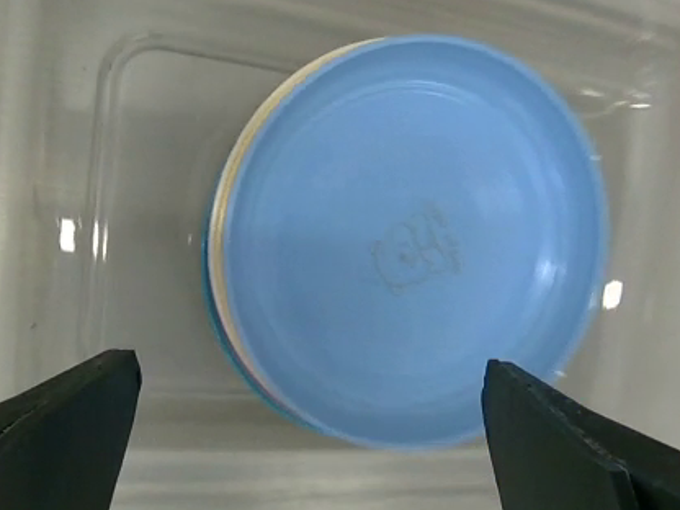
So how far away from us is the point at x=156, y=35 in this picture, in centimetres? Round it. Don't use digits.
thirty-two centimetres
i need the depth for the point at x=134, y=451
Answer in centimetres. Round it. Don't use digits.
thirty-three centimetres
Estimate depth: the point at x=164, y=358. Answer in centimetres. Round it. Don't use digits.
thirty-three centimetres
